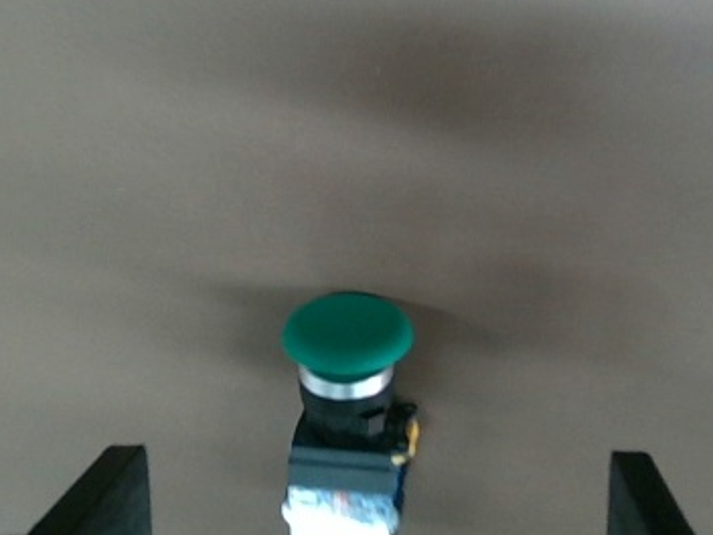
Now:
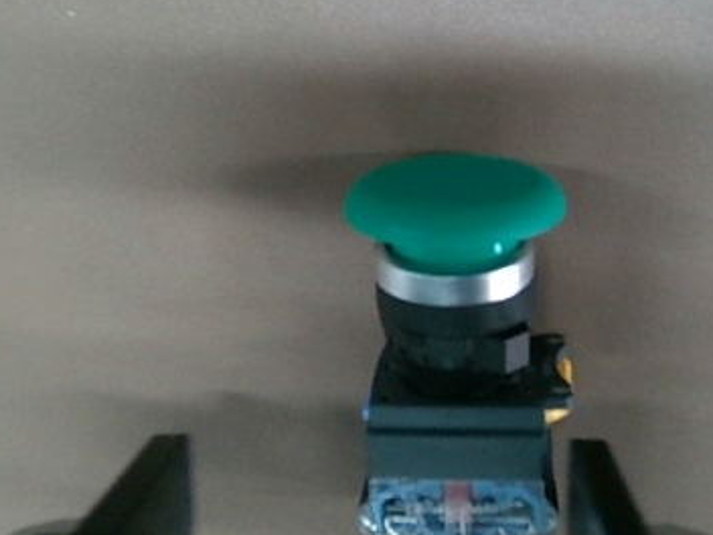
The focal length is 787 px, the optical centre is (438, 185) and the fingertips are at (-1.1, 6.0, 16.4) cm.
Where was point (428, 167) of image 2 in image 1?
[333, 310]
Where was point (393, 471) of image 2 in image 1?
[304, 484]
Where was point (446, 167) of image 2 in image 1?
[345, 309]
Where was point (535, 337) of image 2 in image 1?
[399, 405]
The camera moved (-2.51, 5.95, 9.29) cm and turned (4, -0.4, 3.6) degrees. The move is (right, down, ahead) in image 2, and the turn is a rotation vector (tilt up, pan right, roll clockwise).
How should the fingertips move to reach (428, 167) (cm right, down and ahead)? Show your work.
Same point in image 1: (333, 310)
Lens distortion: small
Without the rotation = (333, 310) rotated by (-4, 0.4, -3.6) degrees = (347, 373)
Disparity in y = 373 - 167 = 206 px
Pixels from centre = 373 - 185 = 188 px
Depth = (focal length * move down - pixels from centre * move ahead) / disparity = (787 * 5.95 - 188 * 9.29) / 206 = (4682.65 - 1746.52) / 206 = 2936.13 / 206 = 14.3 cm
Right of the camera = (x - centre x) * depth / focal length = (428 - 438) * 14.3 / 787 = -0.2 cm
Down from the camera = (y - centre y) * depth / focal length = (167 - 185) * 14.3 / 787 = -0.3 cm
From the fingertips = (right, down, depth) - fingertips = (-0.2, -0.3, 14.3) - (-1.1, 6.0, 16.4) = (0.9, -6.3, -2.1) cm
Between the fingers? no
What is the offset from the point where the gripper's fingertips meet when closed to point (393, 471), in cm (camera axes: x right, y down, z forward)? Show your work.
Same point in image 1: (304, 484)
Lens distortion: small
Without the rotation = (304, 484) rotated by (-4, 0.4, -3.6) degrees = (327, 556)
Disparity in y = 556 - 471 = 85 px
Pixels from centre = 556 - 185 = 371 px
Depth = (focal length * move down - pixels from centre * move ahead) / disparity = (787 * 5.95 - 371 * 9.29) / 85 = (4682.65 - 3446.59) / 85 = 1236.06 / 85 = 14.5 cm
Right of the camera = (x - centre x) * depth / focal length = (393 - 438) * 14.5 / 787 = -0.8 cm
Down from the camera = (y - centre y) * depth / focal length = (471 - 185) * 14.5 / 787 = 5.3 cm
From the fingertips = (right, down, depth) - fingertips = (-0.8, 5.3, 14.5) - (-1.1, 6.0, 16.4) = (0.3, -0.7, -1.9) cm
Between the fingers? yes
